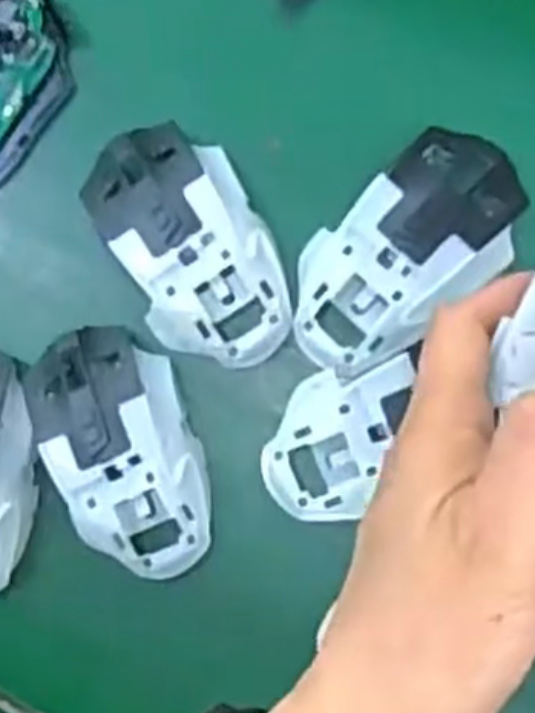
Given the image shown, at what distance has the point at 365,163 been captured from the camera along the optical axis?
50.4cm

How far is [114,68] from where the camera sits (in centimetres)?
51.6

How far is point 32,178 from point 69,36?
67 millimetres

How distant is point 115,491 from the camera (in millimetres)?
473

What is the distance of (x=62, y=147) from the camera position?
0.52m

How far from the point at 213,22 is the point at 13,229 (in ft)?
0.44

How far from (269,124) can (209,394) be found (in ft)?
0.41

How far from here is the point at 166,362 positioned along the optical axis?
19.44 inches

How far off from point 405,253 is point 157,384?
121mm

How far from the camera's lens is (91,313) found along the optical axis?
521 mm

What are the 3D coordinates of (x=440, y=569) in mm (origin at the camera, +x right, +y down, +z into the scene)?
(38, 47, 239)

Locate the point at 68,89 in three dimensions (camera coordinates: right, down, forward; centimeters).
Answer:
(-9.3, -12.4, 51.6)

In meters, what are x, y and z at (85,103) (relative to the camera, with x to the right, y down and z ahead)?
(-0.086, -0.118, 0.517)

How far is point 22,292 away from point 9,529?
11.4 centimetres

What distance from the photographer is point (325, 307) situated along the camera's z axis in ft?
1.58

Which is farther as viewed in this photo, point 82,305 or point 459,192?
point 82,305

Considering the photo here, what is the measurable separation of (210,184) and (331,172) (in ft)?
0.20

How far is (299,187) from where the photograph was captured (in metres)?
0.51

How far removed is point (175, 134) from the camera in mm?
498
